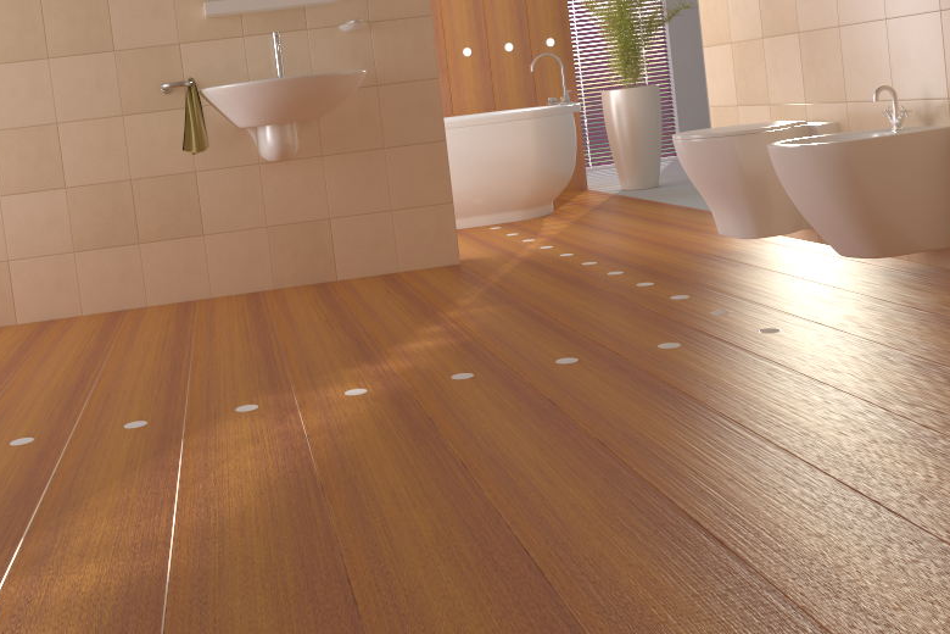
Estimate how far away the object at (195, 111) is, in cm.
431.9
